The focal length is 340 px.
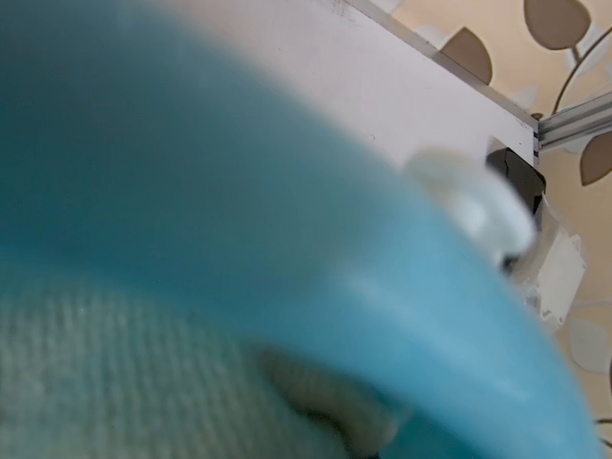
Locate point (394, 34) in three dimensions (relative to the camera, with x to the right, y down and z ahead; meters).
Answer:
(0.103, -0.209, 0.392)

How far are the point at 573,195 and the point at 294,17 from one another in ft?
1.52

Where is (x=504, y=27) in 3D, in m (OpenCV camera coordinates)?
(0.233, -0.221, 0.389)

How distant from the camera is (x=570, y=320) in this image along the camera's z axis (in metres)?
0.45

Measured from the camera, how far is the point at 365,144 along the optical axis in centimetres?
33.6

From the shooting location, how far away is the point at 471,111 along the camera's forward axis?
0.44 meters

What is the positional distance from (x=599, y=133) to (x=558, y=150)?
5.6 centimetres

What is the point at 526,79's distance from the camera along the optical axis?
17.70 inches

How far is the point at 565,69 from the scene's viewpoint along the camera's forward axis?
1.397ft

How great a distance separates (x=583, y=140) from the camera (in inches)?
19.45

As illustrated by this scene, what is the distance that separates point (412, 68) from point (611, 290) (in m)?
0.37

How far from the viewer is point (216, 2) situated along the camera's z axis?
29.4 cm

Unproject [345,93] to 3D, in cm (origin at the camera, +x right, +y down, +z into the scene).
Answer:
(4.1, -12.6, 34.1)

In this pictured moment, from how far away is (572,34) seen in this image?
0.38m

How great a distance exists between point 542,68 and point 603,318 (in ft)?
1.04

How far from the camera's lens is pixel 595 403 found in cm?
40.4

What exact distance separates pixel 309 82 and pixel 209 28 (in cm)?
9.1
